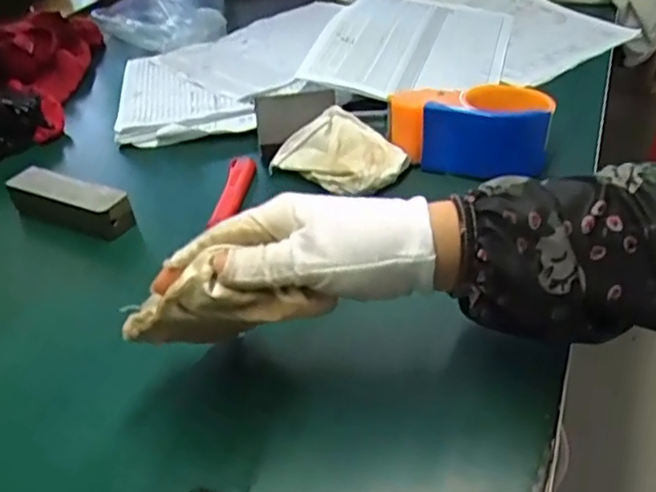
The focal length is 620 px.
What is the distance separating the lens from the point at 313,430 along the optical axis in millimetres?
415

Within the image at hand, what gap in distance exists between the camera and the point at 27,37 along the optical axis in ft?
2.602

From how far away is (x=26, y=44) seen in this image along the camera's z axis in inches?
30.62

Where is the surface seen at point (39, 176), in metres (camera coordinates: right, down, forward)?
(-0.257, -0.062, 0.557)

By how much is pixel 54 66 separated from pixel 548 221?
0.708 meters

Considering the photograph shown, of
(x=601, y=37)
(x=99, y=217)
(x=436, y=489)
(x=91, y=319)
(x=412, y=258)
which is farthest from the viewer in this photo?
(x=601, y=37)

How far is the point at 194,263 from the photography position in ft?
1.007

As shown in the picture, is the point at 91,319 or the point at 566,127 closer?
the point at 91,319

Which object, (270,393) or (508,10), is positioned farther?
(508,10)

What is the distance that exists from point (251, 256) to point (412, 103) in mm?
281

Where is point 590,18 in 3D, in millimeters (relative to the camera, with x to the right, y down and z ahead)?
(353, -306, 830)

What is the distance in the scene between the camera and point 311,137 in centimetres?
56.3

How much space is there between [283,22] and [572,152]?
1.434 feet

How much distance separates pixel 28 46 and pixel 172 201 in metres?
0.280

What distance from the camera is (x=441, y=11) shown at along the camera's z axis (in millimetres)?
848

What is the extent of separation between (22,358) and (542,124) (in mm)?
586

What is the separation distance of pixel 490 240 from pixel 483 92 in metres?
0.288

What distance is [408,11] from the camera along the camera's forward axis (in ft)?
2.823

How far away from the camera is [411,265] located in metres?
0.304

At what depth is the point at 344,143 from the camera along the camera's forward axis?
55.8 centimetres

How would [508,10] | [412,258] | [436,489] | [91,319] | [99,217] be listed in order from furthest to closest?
1. [508,10]
2. [91,319]
3. [99,217]
4. [436,489]
5. [412,258]

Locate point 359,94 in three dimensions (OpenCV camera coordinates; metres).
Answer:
(0.033, -0.158, 0.648)
